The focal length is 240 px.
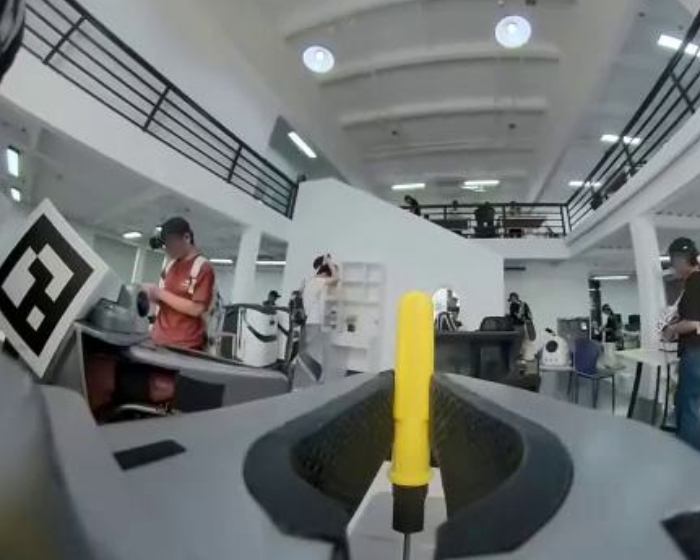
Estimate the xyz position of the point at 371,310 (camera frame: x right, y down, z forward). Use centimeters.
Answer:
(32.2, 49.1, 389.4)

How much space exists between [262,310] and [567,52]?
666.8cm

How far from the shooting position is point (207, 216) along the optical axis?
3764 millimetres

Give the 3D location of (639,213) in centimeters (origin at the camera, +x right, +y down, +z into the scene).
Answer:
(332.7, -72.1, 153.9)

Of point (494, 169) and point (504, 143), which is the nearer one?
point (504, 143)

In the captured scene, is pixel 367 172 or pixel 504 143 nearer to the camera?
pixel 504 143

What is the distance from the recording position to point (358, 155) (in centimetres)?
657.3

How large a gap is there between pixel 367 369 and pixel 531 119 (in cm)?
619.2

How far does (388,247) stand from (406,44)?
3837mm

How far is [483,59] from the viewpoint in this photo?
304.4 cm

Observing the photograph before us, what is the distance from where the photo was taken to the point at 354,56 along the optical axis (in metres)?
3.718

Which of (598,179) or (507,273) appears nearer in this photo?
(598,179)

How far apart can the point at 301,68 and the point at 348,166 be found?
2783 millimetres

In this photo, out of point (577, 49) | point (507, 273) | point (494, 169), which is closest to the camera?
point (577, 49)

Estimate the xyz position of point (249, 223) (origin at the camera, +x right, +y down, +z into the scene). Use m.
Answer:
(-1.679, -0.897, 4.006)

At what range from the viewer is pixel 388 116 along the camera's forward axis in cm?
496.4

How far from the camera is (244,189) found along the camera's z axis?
4.037 m

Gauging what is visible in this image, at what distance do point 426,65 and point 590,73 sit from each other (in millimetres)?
3037

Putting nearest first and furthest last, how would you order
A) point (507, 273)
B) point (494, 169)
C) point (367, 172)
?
1. point (507, 273)
2. point (494, 169)
3. point (367, 172)

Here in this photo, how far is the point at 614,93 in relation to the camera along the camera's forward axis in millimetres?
1819

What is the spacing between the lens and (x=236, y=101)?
3.532m

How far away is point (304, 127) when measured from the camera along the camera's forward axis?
16.131 ft

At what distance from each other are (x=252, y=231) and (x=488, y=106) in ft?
17.680
